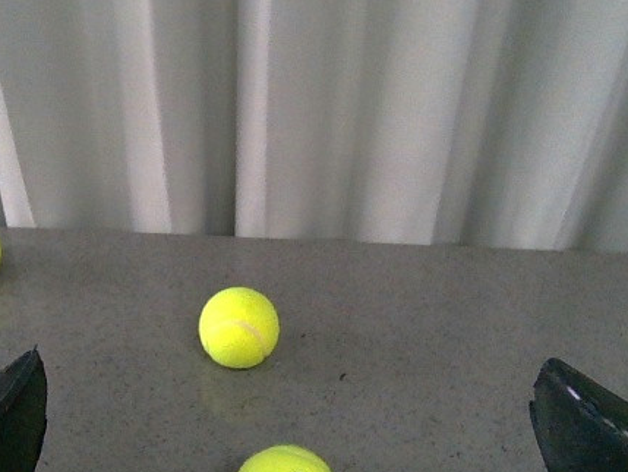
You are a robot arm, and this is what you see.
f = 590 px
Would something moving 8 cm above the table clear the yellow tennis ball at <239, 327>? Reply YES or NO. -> YES
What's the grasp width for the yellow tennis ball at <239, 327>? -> I'd put it at 6.5 cm.
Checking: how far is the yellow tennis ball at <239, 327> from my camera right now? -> Approximately 46.6 cm.
